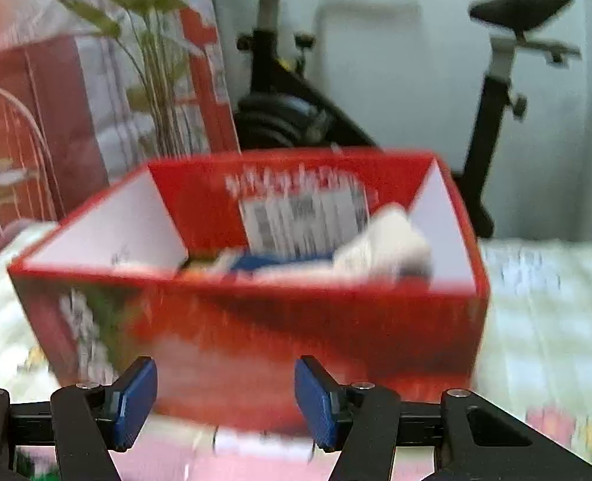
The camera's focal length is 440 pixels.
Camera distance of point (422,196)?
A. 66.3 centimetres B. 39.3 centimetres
B.
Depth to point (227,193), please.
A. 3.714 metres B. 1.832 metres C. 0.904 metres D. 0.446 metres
D.
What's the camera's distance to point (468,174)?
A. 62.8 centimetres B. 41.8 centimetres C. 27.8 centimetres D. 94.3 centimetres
D.
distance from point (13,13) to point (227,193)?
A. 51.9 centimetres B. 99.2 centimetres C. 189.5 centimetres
A.
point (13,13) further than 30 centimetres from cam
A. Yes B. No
A.
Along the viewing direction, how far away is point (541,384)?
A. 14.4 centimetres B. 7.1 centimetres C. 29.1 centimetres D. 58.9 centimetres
C.
